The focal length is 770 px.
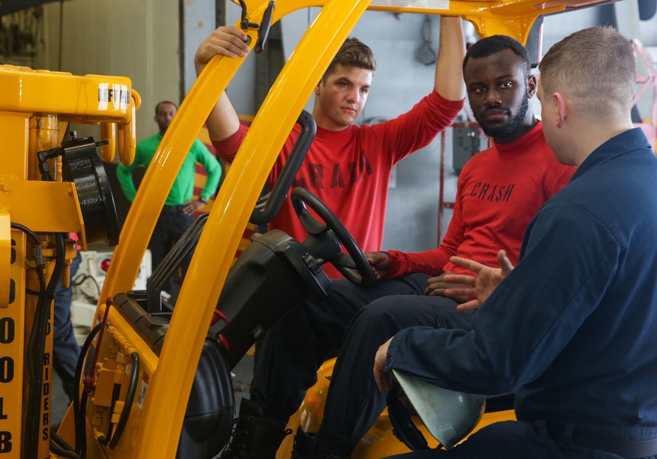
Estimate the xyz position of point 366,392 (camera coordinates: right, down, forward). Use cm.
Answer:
(11, 48, 229)

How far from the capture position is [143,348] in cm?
209

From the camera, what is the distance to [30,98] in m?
1.87

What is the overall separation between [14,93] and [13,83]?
2cm

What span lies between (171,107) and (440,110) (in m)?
4.42

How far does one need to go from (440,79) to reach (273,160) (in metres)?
1.46

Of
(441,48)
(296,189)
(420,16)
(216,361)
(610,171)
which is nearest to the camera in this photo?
(610,171)

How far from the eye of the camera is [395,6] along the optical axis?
113 inches

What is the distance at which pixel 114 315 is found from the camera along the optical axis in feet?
8.16

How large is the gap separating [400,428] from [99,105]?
43.8 inches

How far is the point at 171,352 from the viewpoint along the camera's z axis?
1845mm

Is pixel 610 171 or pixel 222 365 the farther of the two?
pixel 222 365

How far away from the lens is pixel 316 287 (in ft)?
7.73

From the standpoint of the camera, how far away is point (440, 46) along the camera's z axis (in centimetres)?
307

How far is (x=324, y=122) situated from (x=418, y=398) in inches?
72.4

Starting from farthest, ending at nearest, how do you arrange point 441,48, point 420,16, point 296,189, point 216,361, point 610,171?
point 420,16, point 441,48, point 296,189, point 216,361, point 610,171

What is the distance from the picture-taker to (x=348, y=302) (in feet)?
9.00

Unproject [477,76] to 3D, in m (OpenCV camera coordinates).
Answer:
(0.52, -0.53, 2.67)

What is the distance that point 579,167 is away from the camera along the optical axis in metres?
1.76

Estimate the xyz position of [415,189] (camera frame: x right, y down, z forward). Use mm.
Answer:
(878, -401, 7765)

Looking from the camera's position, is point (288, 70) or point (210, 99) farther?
point (210, 99)

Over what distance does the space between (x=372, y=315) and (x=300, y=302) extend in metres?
0.30

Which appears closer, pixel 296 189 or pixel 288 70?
pixel 288 70
